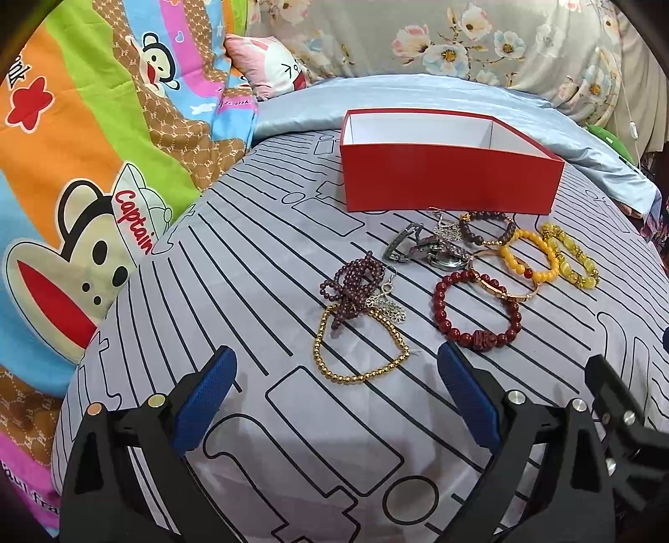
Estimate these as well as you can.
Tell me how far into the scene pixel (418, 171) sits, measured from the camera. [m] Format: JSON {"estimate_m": 0.198}
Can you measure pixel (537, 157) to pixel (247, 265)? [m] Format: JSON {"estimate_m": 0.279}
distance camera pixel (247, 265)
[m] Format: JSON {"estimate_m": 0.202}
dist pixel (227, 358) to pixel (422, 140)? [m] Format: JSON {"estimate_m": 0.374}
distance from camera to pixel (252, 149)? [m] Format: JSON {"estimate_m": 0.443}
